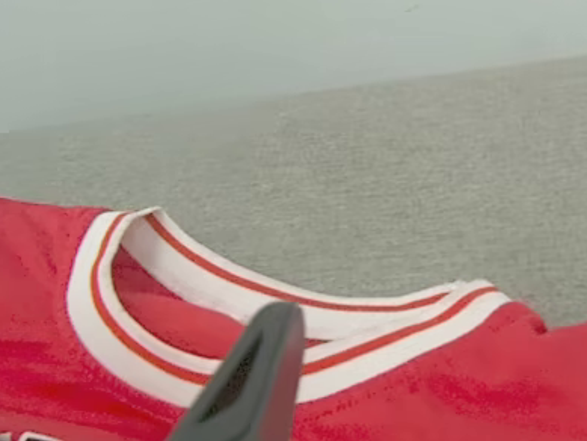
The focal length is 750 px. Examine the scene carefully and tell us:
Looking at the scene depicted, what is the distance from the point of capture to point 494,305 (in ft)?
0.767

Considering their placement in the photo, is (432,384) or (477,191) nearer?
(432,384)

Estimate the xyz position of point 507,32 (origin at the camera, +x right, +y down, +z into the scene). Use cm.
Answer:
(17.1, -15.2, 58.2)

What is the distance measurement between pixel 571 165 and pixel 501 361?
0.128 metres

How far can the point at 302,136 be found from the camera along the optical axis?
39.1 centimetres

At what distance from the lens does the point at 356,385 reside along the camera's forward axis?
0.224 meters

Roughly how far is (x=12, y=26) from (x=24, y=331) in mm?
449

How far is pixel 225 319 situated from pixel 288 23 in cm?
39.8

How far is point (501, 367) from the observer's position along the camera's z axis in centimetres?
21.3

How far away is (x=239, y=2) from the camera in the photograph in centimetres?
60.5

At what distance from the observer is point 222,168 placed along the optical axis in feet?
1.235

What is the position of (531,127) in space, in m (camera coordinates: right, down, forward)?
(0.114, -0.046, 0.345)

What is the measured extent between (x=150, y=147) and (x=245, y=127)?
52 millimetres

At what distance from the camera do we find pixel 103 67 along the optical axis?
65.4 centimetres

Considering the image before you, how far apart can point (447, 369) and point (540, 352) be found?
0.096 feet

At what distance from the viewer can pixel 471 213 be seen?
295mm

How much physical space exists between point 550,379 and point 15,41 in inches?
22.35

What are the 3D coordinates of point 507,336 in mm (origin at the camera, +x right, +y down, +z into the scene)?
(66, 35, 221)

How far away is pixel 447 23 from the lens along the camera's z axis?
58.6 centimetres
